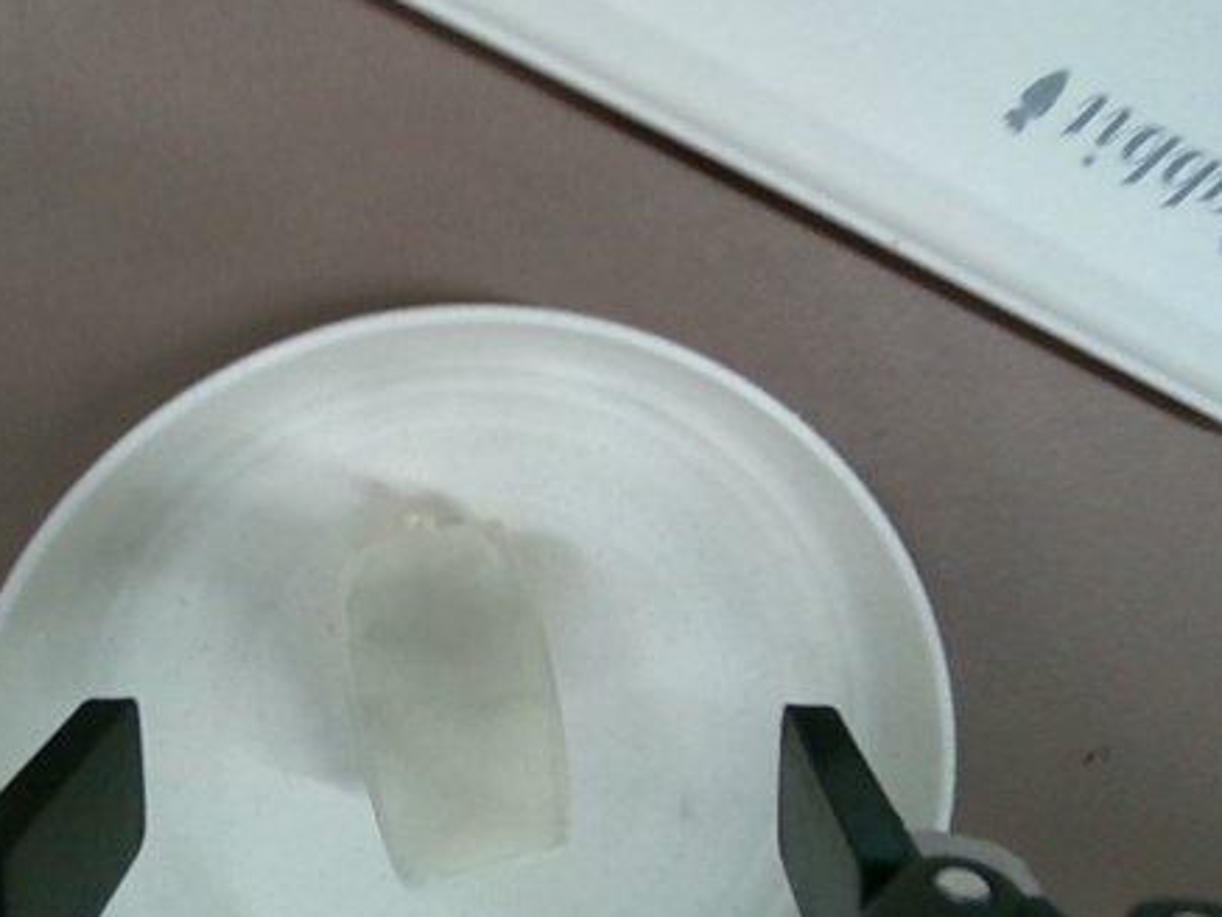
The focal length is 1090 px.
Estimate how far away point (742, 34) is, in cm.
21.9
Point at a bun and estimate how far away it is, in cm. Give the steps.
Position in the image: (451, 697)
Edge pixels: (414, 504), (486, 863)
Span in pixels = √((486 - 414)² + (863 - 504)²) = 366 px
Real span ≈ 7.6 cm
Depth = focal length × real span / span in pixels = 1090 × 7.6 / 366 = 22.6 cm
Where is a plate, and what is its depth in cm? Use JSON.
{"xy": [714, 515], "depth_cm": 22.6}
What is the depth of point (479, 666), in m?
0.221
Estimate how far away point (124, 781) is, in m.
0.145
